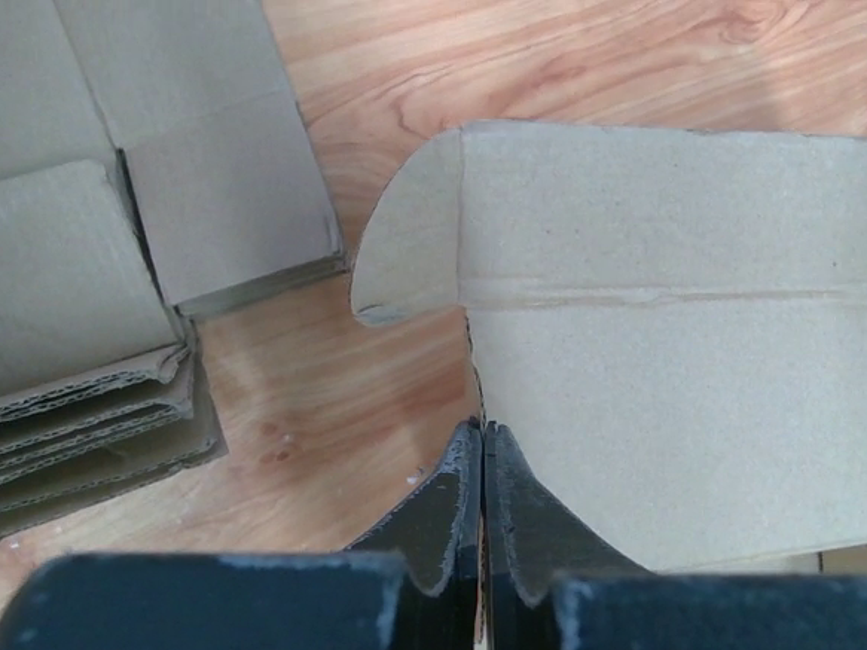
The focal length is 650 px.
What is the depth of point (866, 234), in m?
0.197
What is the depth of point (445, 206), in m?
0.162
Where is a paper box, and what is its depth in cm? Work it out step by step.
Position in the image: (753, 387)
Endpoints: (718, 562), (736, 133)
Size in pixels = √((736 − 718)² + (562 − 133)²) = 429 px
Real size ≈ 13.3 cm
Depth = focal length × real size / size in pixels = 650 × 13.3 / 429 = 20.2 cm
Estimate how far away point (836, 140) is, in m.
0.184
